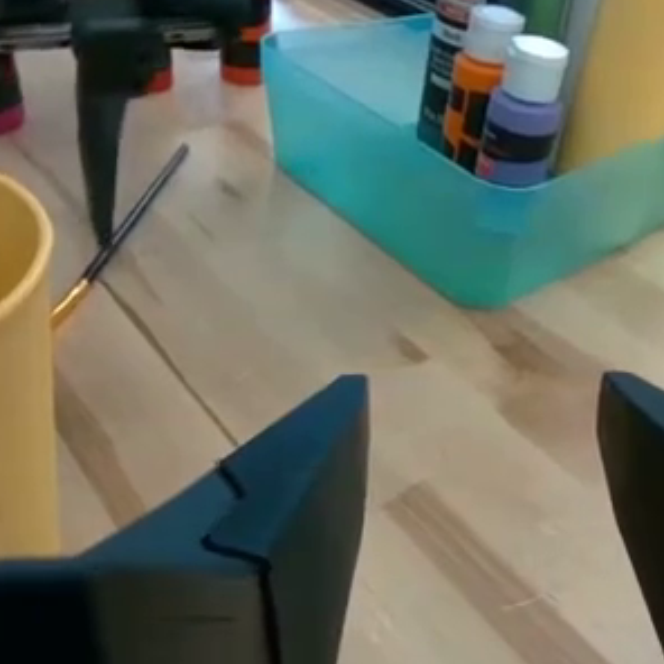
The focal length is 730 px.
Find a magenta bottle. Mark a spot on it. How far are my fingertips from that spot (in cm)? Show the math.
Where the fingertips would meet: pixel (501, 408), depth ≈ 10.9 cm
Magenta bottle: pixel (521, 115), depth ≈ 32.5 cm
Ahead = object depth - fingertip depth = 32.5 - 10.9 = 21.6 cm
Right of the fingertips ≈ 3.0 cm
Down from the fingertips ≈ -9.4 cm
Straight-line distance = sqrt(ahead^2 + right^2 + down^2) = sqrt(21.6^2 + 3.0^2 + (-9.4)^2) = 23.7 cm
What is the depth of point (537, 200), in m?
0.287
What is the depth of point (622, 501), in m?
0.097
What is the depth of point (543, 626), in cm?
21.0
